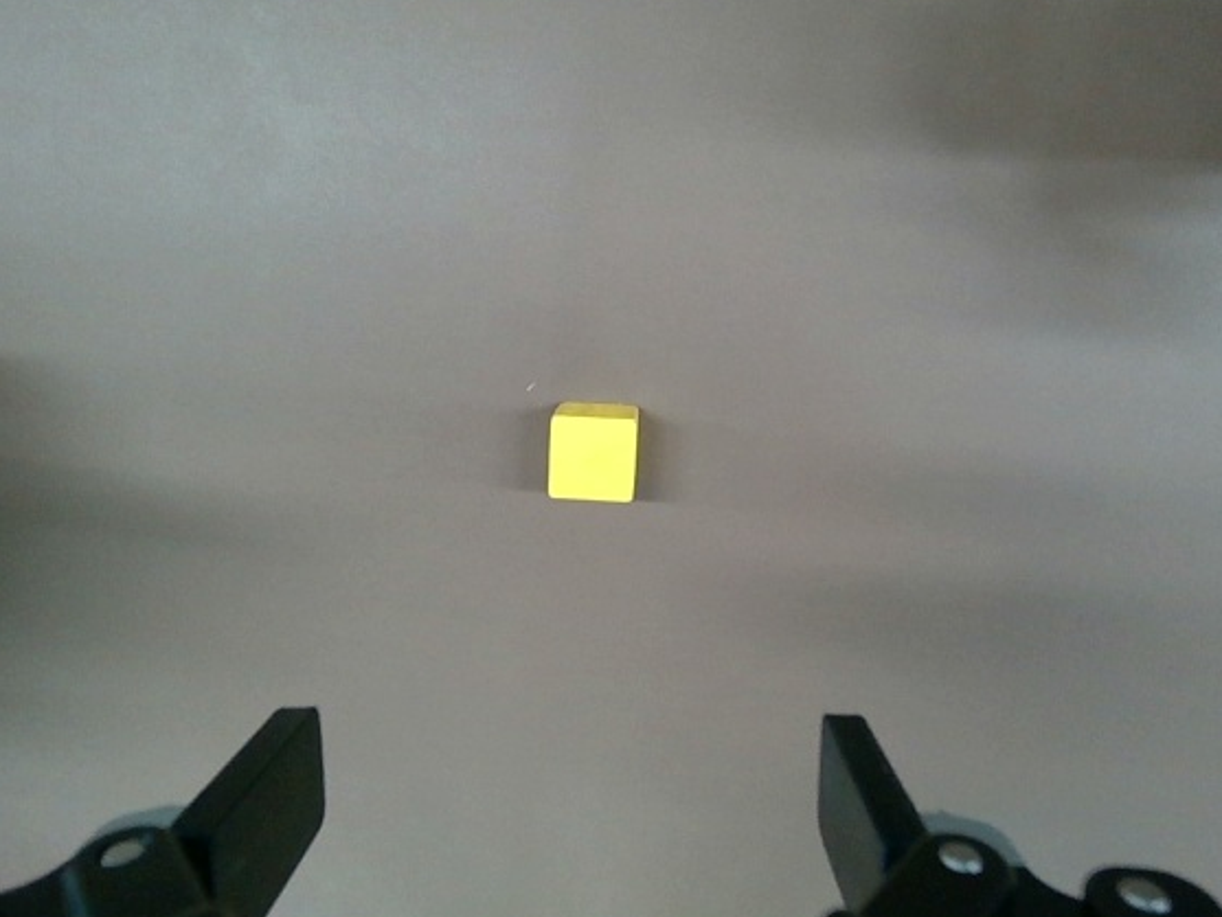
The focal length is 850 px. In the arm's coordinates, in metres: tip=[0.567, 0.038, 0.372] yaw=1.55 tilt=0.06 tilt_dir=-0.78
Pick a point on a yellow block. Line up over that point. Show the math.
Yellow block: at (593, 455)
Going straight down, the gripper lands at: (635, 439)
Gap right in the picture ~ -0.025 m
Gap up in the picture ~ -0.009 m
Picture right, in the arm's axes = (cos(yaw), sin(yaw)) = (cos(1.55), sin(1.55)) = (0.021, 1.000)
Picture up, in the arm's axes = (-sin(yaw), cos(yaw)) = (-1.000, 0.021)
Move = gap right * picture right + gap up * picture up = -0.025 * (0.021, 1.000) + (-0.009) * (-1.000, 0.021) = (0.008, -0.025) m
Goal = tip + move = (0.567, 0.038) + (0.008, -0.025) = (0.575, 0.013) m
Length of the move = sqrt(0.008**2 + (-0.025)**2) = 0.026 m
Lined up already (within 0.02 m)? 0.026 >= 0.02, so no
